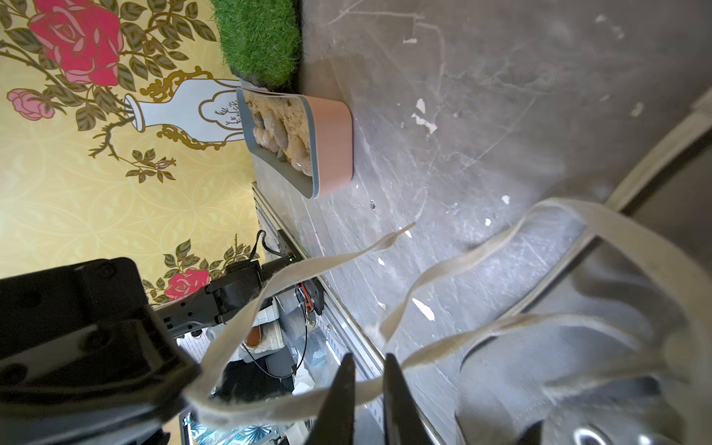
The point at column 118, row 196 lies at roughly 53 centimetres from the camera.
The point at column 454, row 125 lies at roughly 16 centimetres from the camera.
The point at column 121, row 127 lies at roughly 49 centimetres from the camera.
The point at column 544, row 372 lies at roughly 12 centimetres from the camera.
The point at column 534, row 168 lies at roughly 13 centimetres from the camera.
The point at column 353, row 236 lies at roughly 30 centimetres from the camera.
